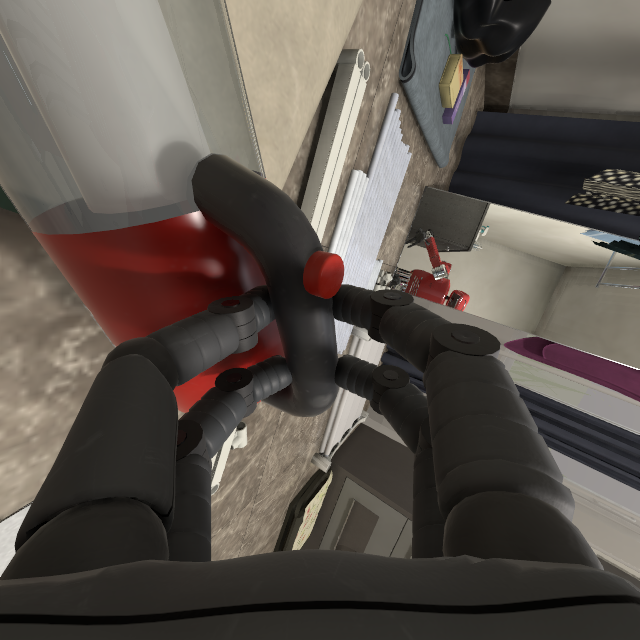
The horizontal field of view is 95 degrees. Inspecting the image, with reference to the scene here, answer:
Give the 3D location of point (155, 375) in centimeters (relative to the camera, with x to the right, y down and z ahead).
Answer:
(-3.9, 1.3, 6.8)

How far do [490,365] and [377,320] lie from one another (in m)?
0.044

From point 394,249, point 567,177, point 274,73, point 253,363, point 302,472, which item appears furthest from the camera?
point 567,177

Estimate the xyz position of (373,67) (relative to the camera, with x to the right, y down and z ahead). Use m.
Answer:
(0.091, -0.430, 0.492)

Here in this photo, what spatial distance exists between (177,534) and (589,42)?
1.499 meters

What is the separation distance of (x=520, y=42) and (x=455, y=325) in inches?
38.13

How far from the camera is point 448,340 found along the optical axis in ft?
0.259

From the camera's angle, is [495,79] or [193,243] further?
[495,79]

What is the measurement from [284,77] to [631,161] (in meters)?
1.346

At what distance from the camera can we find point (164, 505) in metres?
0.047

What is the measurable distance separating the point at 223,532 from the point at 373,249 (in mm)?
787

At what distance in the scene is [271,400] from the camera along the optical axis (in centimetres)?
16.9

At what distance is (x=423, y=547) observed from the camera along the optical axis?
70mm

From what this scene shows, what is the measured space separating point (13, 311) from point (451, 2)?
3.102ft

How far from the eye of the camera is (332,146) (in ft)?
1.351

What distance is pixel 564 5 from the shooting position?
808mm

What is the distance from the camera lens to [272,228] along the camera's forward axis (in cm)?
9.4

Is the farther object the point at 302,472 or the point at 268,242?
the point at 302,472

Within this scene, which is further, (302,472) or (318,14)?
(302,472)

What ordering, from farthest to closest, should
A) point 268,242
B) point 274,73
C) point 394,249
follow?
point 394,249
point 274,73
point 268,242

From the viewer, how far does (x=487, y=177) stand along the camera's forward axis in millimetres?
1218

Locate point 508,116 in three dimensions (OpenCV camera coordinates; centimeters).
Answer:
(76.9, -83.0, 117.9)

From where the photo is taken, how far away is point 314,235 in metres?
0.102
